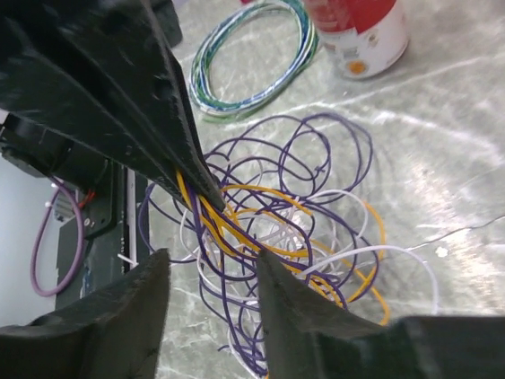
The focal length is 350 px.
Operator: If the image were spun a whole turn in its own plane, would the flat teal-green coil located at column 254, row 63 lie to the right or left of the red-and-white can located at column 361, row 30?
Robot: left
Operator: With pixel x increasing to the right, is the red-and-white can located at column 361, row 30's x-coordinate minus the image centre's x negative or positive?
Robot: positive
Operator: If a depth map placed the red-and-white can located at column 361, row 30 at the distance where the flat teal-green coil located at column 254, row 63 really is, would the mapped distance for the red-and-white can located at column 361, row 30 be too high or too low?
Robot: too high
